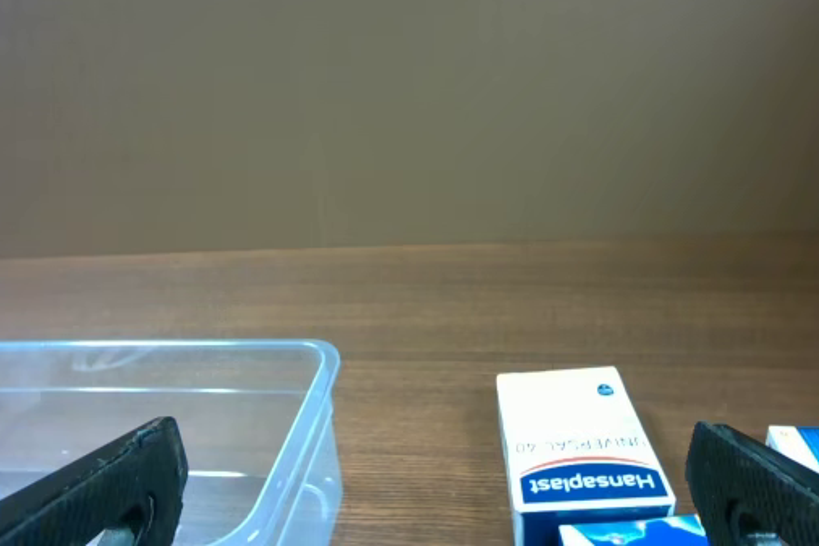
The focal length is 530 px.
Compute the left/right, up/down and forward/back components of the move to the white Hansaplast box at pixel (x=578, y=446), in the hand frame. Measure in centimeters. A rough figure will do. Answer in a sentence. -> Your fingertips get to the white Hansaplast box at pixel (x=578, y=446) if you move the hand 7 cm right, 15 cm down and 15 cm forward.
